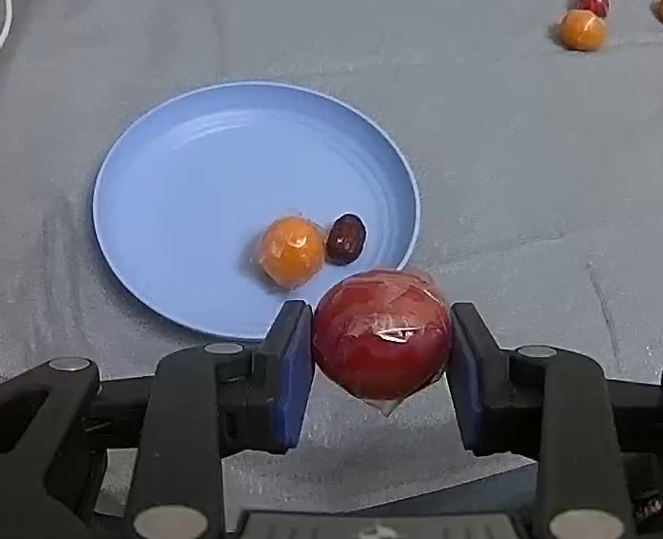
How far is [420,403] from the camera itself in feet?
1.284

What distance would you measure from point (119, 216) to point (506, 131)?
0.937ft

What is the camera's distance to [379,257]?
43.1 cm

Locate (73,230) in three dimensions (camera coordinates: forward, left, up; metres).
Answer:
(0.413, 0.158, 0.019)

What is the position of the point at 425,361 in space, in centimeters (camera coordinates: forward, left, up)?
(13.4, -1.8, -1.8)

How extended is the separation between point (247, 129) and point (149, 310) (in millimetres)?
152

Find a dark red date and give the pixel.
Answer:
[345,238]

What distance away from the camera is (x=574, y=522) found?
0.212 feet

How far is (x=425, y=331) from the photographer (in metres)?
0.134

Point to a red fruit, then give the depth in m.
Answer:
(381,338), 0.133 m

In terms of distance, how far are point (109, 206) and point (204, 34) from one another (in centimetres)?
20.0

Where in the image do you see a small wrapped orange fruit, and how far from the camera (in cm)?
[291, 250], 39.8 cm

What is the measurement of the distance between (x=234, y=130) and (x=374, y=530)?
1.421 feet

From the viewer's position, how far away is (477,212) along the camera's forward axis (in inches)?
18.38

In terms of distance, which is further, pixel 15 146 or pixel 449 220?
pixel 449 220

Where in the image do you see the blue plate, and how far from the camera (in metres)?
[177,179], 0.451 metres

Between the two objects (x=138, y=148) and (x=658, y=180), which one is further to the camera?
(x=658, y=180)

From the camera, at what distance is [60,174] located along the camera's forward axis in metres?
0.433

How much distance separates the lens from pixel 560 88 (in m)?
0.544

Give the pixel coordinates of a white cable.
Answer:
(8, 11)

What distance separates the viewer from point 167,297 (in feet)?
1.327

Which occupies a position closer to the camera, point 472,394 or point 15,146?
point 472,394
